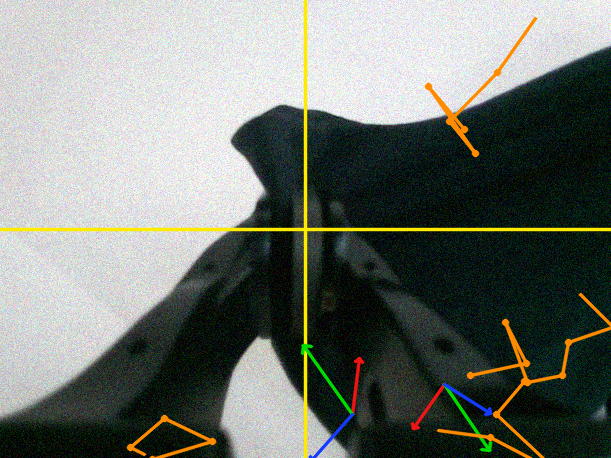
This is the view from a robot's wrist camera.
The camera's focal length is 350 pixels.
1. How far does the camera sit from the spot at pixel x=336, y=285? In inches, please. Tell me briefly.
Looks like 3.8 inches.
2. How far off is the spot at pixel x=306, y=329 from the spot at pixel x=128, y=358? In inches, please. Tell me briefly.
~2.1 inches
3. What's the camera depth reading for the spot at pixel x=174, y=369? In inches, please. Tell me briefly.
2.4 inches.
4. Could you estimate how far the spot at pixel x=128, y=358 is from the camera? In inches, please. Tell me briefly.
About 2.3 inches.
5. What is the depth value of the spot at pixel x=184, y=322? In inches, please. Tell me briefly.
Estimated at 2.6 inches.
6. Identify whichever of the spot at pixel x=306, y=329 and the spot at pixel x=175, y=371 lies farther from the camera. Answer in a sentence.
The spot at pixel x=306, y=329 lies farther out.
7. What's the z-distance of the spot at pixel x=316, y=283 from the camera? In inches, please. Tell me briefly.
Roughly 3.7 inches.
